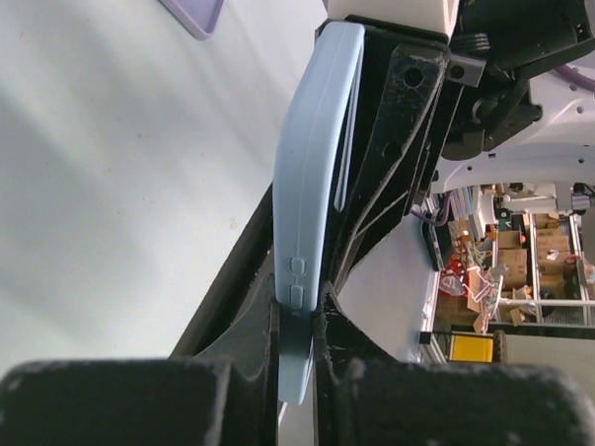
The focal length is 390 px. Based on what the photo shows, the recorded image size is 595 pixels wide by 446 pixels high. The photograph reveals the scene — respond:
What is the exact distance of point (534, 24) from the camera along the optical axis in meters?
0.200

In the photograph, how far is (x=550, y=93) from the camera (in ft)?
0.973

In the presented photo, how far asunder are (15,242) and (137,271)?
0.277ft

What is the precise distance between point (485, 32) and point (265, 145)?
0.275 metres

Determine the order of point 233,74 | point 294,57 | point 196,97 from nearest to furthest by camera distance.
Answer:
point 196,97
point 233,74
point 294,57

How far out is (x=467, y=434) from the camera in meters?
0.029

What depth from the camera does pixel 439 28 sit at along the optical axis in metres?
0.160

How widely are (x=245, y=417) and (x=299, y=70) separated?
521 mm

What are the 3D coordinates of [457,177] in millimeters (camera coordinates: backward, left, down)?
(-430, -180, -52)

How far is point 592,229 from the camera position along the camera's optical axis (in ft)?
2.881

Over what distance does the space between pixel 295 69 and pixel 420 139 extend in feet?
1.243

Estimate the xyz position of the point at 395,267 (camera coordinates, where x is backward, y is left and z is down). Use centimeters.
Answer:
(-74.6, -19.0, 8.8)

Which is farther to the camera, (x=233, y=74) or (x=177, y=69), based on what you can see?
(x=233, y=74)

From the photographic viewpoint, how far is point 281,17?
0.497 m

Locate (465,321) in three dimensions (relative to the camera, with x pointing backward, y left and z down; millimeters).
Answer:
(-3807, -1684, 985)

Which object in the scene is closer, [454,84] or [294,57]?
[454,84]

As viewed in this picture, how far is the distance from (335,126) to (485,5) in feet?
0.594

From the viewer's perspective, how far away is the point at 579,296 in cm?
342.4

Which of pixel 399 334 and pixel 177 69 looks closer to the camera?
pixel 177 69

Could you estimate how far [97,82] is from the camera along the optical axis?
285 mm

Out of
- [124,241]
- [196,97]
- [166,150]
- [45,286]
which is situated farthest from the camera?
[196,97]

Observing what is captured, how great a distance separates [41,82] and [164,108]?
95 mm

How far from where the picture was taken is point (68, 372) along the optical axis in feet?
0.109
